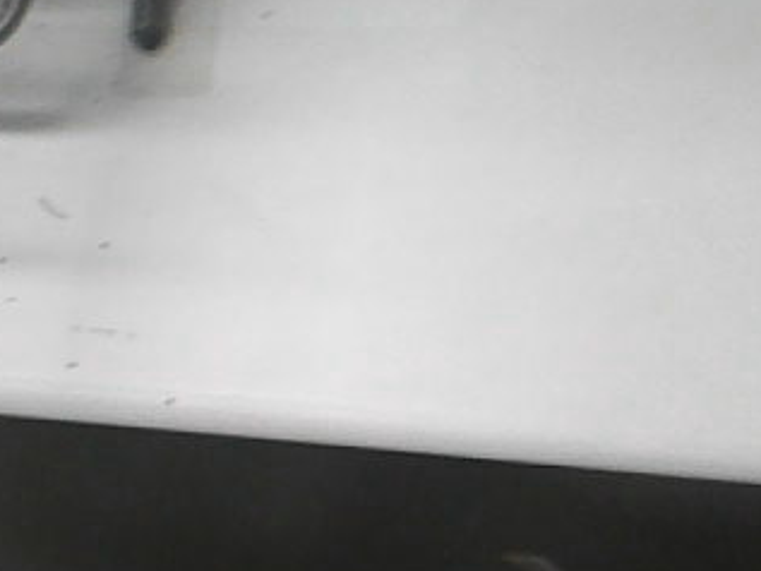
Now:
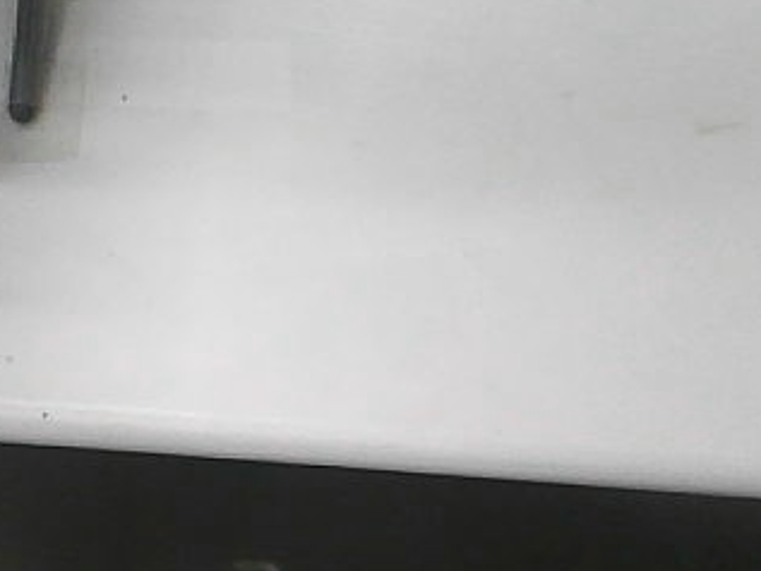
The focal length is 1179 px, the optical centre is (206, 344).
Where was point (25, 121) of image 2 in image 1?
[151, 47]
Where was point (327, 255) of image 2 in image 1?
[504, 213]
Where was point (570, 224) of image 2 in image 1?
out of view
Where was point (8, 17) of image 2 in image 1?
out of view
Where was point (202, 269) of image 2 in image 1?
[355, 230]
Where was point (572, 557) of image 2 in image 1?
hidden
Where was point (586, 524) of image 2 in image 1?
hidden
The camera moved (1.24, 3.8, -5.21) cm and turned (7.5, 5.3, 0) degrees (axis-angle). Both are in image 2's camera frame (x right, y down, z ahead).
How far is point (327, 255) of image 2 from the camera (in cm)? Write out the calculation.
Same point in image 1: (504, 213)
Lens distortion: small
With the camera's turn undone = (504, 213) rotated by (-7.5, -5.3, 0) degrees = (389, 369)
Disparity in y = 369 − 255 = 114 px
Pixels from centre = 369 − 344 = 25 px
Depth = (focal length × move down − pixels from centre × move ahead) / disparity = (1179 × 3.8 − 25 × (-5.21)) / 114 = (4480.2 − (-130.25)) / 114 = 4610.45 / 114 = 40.4 cm
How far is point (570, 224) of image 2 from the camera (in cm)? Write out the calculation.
Same point in image 1: out of view, so can't triangulate
Depth ≈ 40.3 cm
